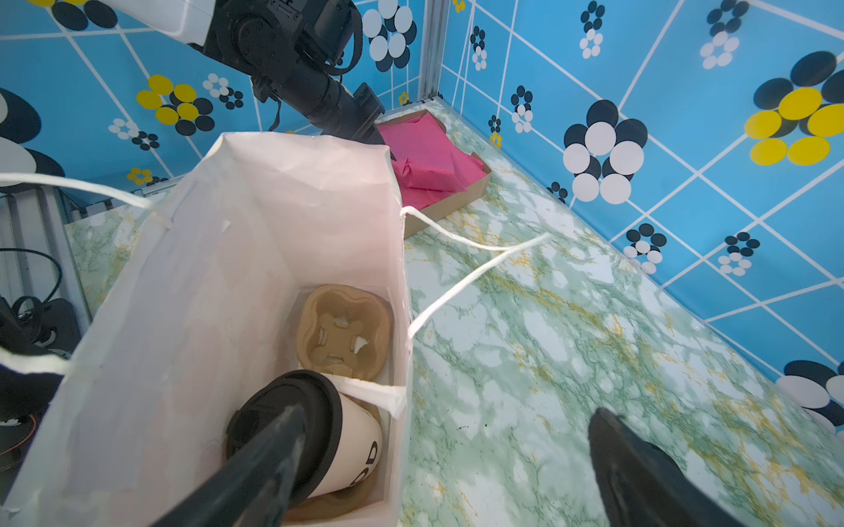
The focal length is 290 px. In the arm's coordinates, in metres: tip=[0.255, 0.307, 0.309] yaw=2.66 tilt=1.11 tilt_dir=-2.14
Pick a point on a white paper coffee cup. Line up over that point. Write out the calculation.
White paper coffee cup: pixel (354, 438)
Going straight down, the gripper lands at: (394, 469)
Error right in the picture ≈ -0.040 m
Error up in the picture ≈ 0.016 m
Picture right, in the arm's axes = (cos(yaw), sin(yaw)) = (cos(2.66), sin(2.66)) = (-0.886, 0.463)
Picture up, in the arm's axes = (-sin(yaw), cos(yaw)) = (-0.463, -0.886)
Move = error right × picture right + error up × picture up = -0.040 × (-0.886, 0.463) + 0.016 × (-0.463, -0.886) = (0.028, -0.033) m
New position = tip + move = (0.255, 0.307) + (0.028, -0.033) = (0.283, 0.274) m
Distance to move = √(0.028² + (-0.033)²) = 0.043 m
Lined up before the move (within 0.02 m)? 0.043 ≥ 0.02, so no
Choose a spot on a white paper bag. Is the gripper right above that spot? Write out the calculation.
White paper bag: pixel (255, 218)
Going straight down, the gripper lands at: (394, 469)
Error right in the picture ≈ -0.141 m
Error up in the picture ≈ 0.157 m
Picture right, in the arm's axes = (cos(yaw), sin(yaw)) = (cos(2.66), sin(2.66)) = (-0.886, 0.463)
Picture up, in the arm's axes = (-sin(yaw), cos(yaw)) = (-0.463, -0.886)
Move = error right × picture right + error up × picture up = -0.141 × (-0.886, 0.463) + 0.157 × (-0.463, -0.886) = (0.052, -0.204) m
New position = tip + move = (0.255, 0.307) + (0.052, -0.204) = (0.307, 0.103) m
Distance to move = √(0.052² + (-0.204)²) = 0.211 m
Lined up (within 0.02 m)? 0.211 ≥ 0.02, so no
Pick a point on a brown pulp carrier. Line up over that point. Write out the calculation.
Brown pulp carrier: pixel (344, 330)
Going straight down, the gripper lands at: (394, 469)
Error right in the picture ≈ -0.079 m
Error up in the picture ≈ 0.141 m
Picture right, in the arm's axes = (cos(yaw), sin(yaw)) = (cos(2.66), sin(2.66)) = (-0.886, 0.463)
Picture up, in the arm's axes = (-sin(yaw), cos(yaw)) = (-0.463, -0.886)
Move = error right × picture right + error up × picture up = -0.079 × (-0.886, 0.463) + 0.141 × (-0.463, -0.886) = (0.005, -0.162) m
New position = tip + move = (0.255, 0.307) + (0.005, -0.162) = (0.260, 0.145) m
Distance to move = √(0.005² + (-0.162)²) = 0.162 m
Lined up before the move (within 0.02 m)? 0.162 ≥ 0.02, so no
